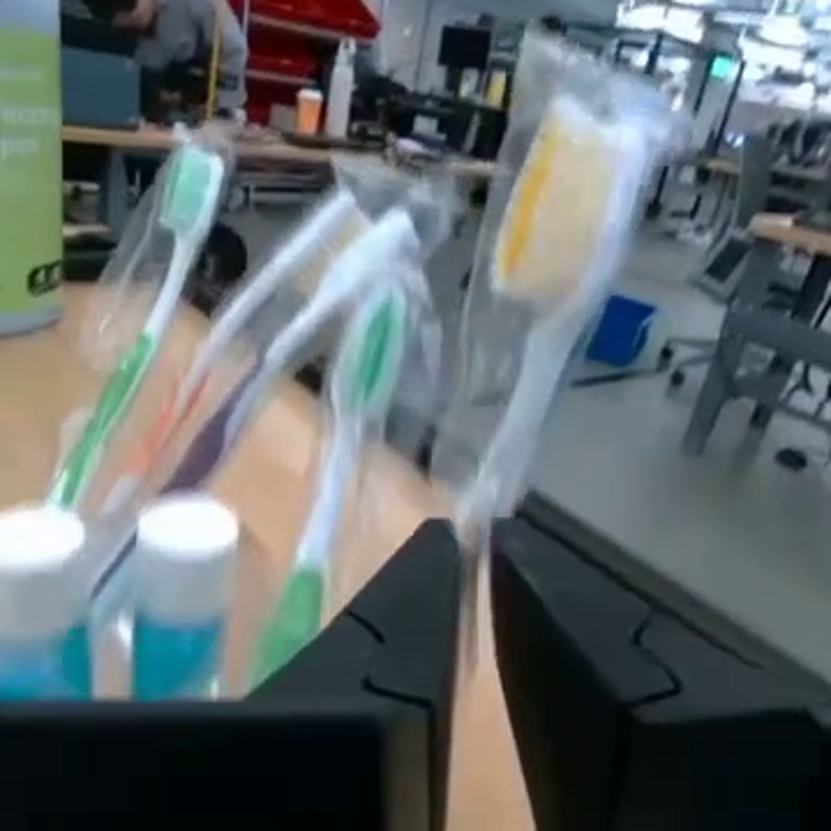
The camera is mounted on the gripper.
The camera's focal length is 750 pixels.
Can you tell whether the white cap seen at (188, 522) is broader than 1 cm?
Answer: Yes.
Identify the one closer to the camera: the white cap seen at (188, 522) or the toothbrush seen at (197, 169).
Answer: the white cap
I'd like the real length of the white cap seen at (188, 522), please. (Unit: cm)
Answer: About 3.0 cm.
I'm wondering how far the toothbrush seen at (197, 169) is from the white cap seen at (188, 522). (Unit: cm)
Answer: approx 13.1 cm
